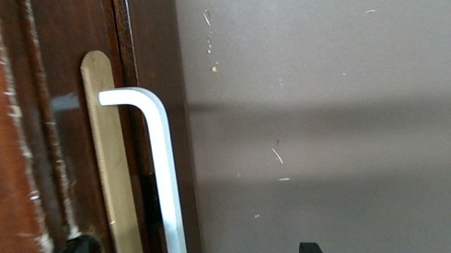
<question>The gripper needs to line up with the white U-shaped handle located at (139,97); what side-to-side move does that take, in cm?</question>
<answer>2.8 cm left</answer>
<question>Using the camera on my hand, how far up or down is the white U-shaped handle located at (139,97) from where I point, in cm?</question>
<answer>7.0 cm up</answer>
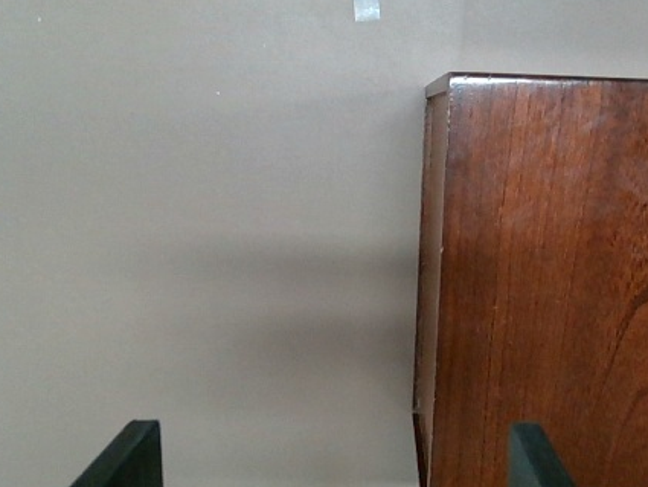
<question>The gripper needs to line up with the block located at (624,235); what side-to-side move does that take, in cm?</question>
<answer>17.3 cm right</answer>
<question>Using the camera on my hand, how far up or down is the block located at (624,235) from where I point, in cm?</question>
<answer>2.8 cm up</answer>
